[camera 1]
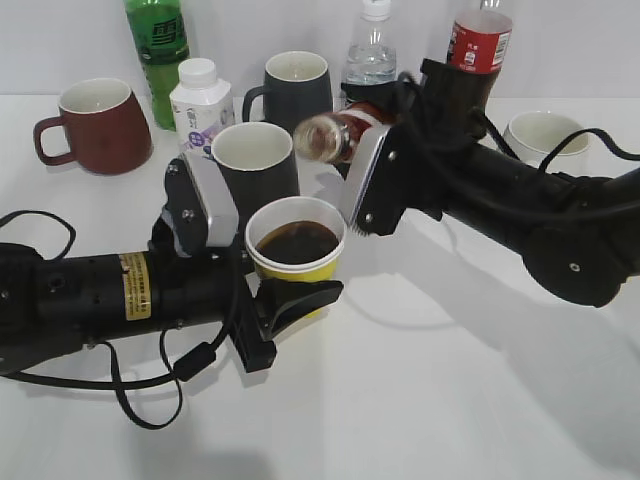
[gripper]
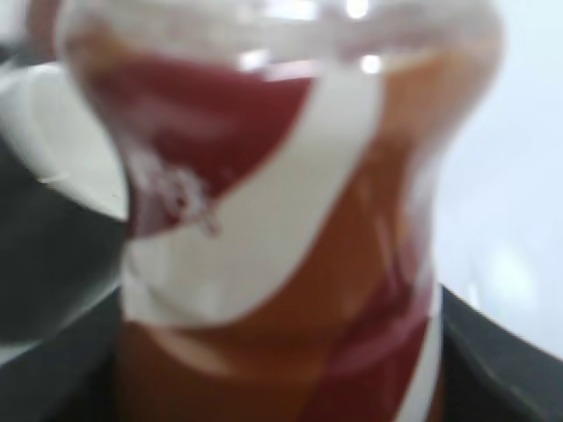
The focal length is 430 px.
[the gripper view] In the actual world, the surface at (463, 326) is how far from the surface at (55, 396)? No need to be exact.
Roughly 7 centimetres
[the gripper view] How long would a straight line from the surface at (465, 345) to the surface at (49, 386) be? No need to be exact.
Roughly 7 centimetres
